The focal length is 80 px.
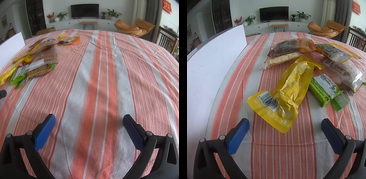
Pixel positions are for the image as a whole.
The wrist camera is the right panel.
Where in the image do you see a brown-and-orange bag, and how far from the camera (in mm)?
(290, 46), 199 mm

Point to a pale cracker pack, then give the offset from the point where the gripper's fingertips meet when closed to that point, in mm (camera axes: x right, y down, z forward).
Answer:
(281, 60), offset (-4, -103, 44)

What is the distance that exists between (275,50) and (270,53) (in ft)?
0.05

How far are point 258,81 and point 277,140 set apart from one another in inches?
4.41

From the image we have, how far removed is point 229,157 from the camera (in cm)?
4.0

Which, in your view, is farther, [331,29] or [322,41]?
[331,29]

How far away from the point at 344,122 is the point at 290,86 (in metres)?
0.11

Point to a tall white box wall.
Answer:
[208, 69]

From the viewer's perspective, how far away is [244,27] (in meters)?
2.02

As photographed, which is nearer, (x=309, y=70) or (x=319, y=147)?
(x=319, y=147)

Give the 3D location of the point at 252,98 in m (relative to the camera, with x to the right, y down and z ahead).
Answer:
(-0.032, 0.012, 0.110)

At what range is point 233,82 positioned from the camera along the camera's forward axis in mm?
169

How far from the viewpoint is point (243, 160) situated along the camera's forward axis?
0.08 meters

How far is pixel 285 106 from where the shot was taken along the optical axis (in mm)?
105

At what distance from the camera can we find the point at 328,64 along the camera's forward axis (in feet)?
0.53

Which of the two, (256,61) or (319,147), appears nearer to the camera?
(319,147)

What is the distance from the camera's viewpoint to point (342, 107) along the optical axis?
0.11 meters

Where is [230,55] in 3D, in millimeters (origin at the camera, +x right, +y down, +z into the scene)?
(-133, -96, 202)

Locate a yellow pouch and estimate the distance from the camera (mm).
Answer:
[288,88], 117 mm

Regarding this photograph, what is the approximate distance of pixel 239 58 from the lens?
23.6cm
